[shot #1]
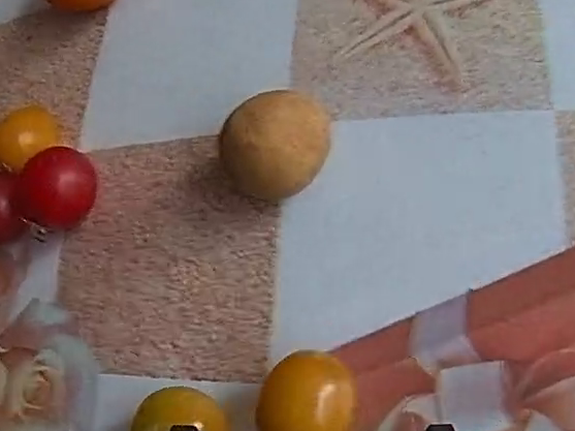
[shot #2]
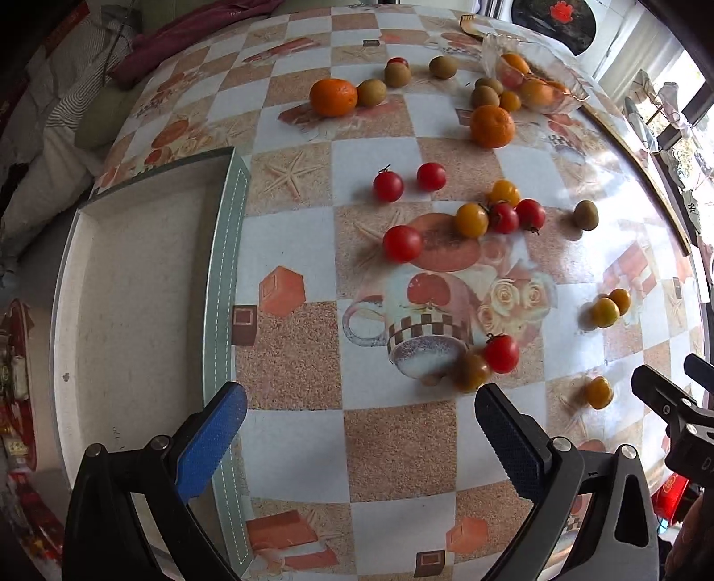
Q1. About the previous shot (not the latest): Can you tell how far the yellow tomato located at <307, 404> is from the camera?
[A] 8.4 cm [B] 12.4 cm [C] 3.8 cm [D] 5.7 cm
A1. B

